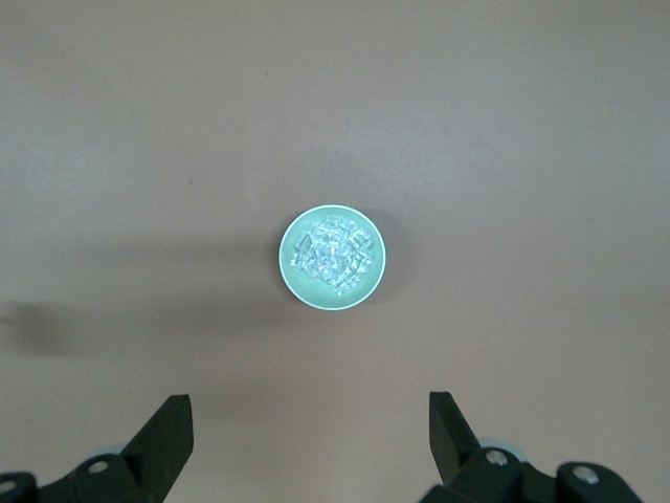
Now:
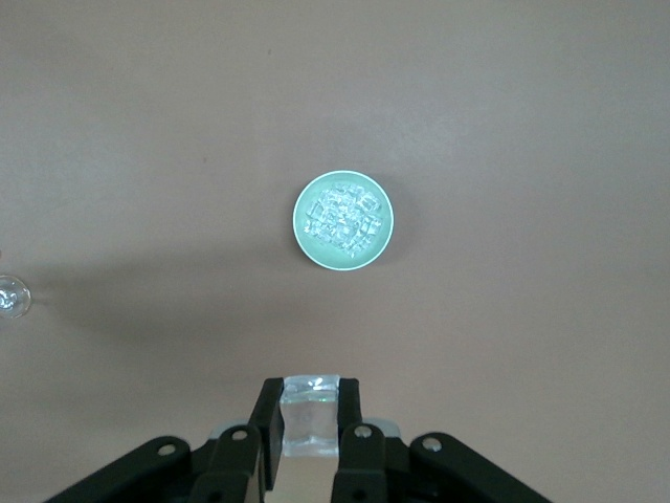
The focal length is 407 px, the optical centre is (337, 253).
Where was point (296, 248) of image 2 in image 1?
[280, 282]
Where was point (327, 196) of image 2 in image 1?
[317, 230]
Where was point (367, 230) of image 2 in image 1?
[358, 267]
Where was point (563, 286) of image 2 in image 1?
[558, 338]
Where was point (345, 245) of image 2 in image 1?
[333, 282]
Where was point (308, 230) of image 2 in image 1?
[294, 263]
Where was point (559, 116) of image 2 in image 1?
[563, 163]
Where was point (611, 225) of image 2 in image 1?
[611, 278]
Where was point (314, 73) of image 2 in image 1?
[312, 100]
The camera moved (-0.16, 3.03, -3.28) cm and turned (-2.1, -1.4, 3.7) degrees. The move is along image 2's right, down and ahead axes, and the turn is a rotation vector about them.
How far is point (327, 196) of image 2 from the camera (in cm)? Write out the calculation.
In image 1: (317, 230)
Lens distortion: small
Corrected for the turn = (317, 230) rotated by (2.1, 1.4, -3.7) degrees = (325, 216)
Shift in y = 216 − 196 = 20 px
Pixels from centre = 216 − 253 = -37 px
Depth = (focal length × move down − pixels from centre × move ahead) ÷ shift = (407 × 3.03 − (-37) × (-3.28)) ÷ 20 = (1233.21 − 121.36) ÷ 20 = 1111.85 ÷ 20 = 55.6 cm
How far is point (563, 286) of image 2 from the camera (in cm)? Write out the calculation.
In image 1: (558, 338)
Lens distortion: small
Corrected for the turn = (558, 338) rotated by (2.1, 1.4, -3.7) degrees = (574, 309)
Shift in y = 309 − 286 = 23 px
Pixels from centre = 309 − 253 = 56 px
Depth = (focal length × move down − pixels from centre × move ahead) ÷ shift = (407 × 3.03 − 56 × (-3.28)) ÷ 23 = (1233.21 − (-183.68)) ÷ 23 = 1416.89 ÷ 23 = 61.6 cm
